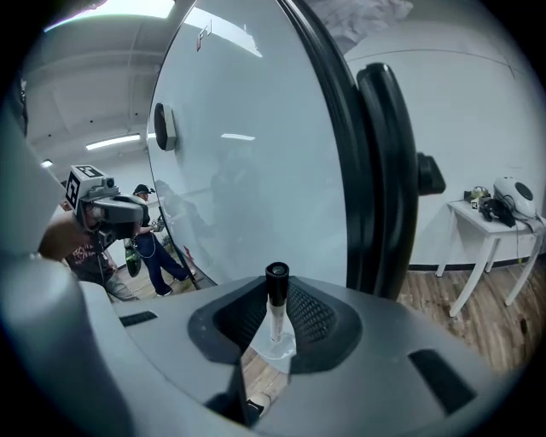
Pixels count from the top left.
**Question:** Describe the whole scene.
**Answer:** A gripper's two grey jaws with black pads surround an upright pen-like object with a black top, in front of a large glossy white panel with a black edge. On the right, a small white table holding a white device and some dark items stands against a pale wall on a wood-look floor. On the left, people can be seen in the background under bright ceiling lights.

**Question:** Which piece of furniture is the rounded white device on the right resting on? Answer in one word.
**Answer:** Table

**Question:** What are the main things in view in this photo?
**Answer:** A gripper, a black-topped pen-like object, a large glossy white board with a black frame, a white table with items on it, and people in the background.

**Question:** At what distance from the camera does the marker @ 275,302 appear? Answer in centimeters. Tell me briefly.
**Answer:** I'd estimate 9.9 cm.

**Question:** What's the depth to the spot at pixel 260,133? Answer in centimeters. Tell me briefly.
**Answer:** Approximately 9.8 cm.

